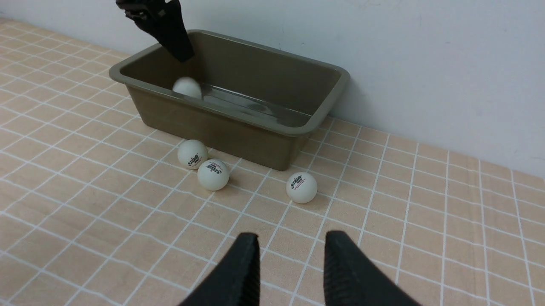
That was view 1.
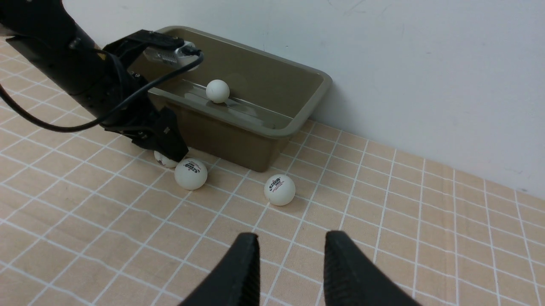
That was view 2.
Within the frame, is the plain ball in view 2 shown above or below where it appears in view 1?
Above
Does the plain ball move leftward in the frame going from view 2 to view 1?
No
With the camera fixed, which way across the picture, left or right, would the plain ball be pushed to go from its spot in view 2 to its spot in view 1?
Right
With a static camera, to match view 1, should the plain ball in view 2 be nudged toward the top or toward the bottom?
Toward the bottom
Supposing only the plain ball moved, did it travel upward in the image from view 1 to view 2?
Yes
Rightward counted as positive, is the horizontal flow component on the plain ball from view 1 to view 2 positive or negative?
Negative
